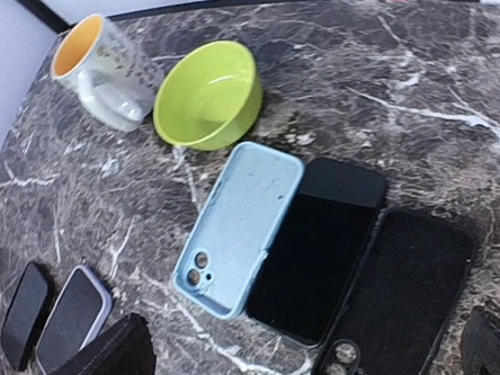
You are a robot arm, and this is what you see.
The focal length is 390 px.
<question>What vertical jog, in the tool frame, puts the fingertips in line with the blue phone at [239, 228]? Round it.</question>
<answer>down: 12 cm</answer>
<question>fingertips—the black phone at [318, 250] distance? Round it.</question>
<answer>approximately 20 cm</answer>
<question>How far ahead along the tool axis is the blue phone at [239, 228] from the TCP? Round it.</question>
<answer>approximately 20 cm</answer>
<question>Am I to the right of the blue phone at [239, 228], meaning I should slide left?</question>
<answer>yes</answer>
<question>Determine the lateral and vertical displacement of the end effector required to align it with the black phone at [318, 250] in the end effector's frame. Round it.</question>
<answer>right: 1 cm, down: 11 cm</answer>
